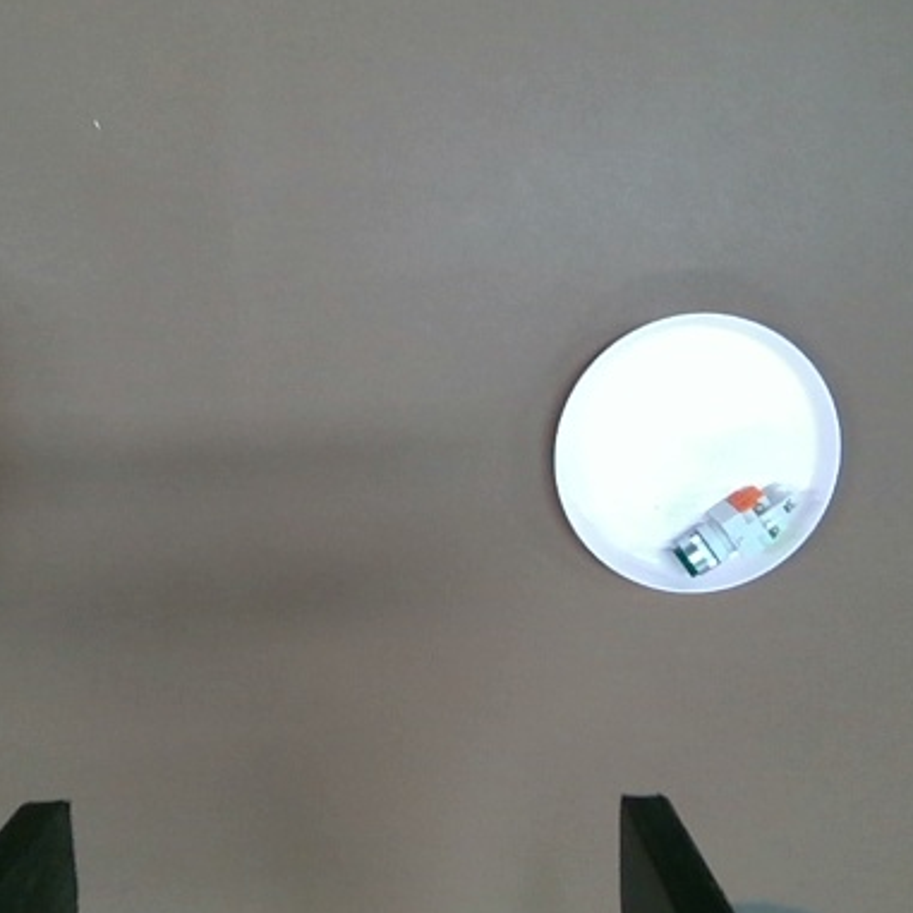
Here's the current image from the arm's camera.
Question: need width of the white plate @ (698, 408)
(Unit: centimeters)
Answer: I'd estimate 18.5 centimeters.

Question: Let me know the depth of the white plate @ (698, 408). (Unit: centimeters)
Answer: About 61.2 centimeters.

